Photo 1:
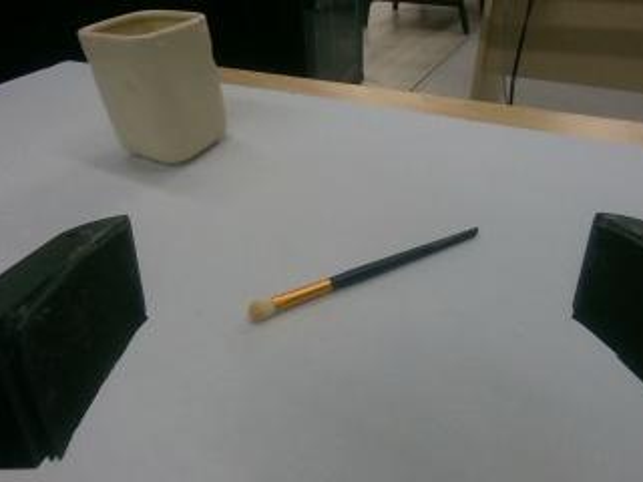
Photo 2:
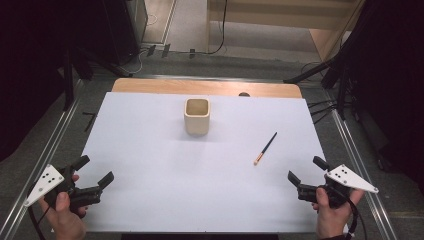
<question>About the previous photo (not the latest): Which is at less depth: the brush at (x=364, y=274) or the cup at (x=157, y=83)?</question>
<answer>The brush is closer.</answer>
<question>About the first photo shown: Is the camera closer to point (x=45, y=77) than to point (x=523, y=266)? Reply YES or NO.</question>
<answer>NO</answer>
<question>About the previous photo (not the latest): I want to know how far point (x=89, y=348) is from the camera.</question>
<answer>Around 2.8 in.</answer>
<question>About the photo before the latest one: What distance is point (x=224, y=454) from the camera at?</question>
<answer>Roughly 7.3 in from the viewpoint.</answer>
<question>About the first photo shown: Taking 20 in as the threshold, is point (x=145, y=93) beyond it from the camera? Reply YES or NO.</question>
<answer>NO</answer>
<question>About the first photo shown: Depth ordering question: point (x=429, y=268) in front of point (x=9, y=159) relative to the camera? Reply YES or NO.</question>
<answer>YES</answer>
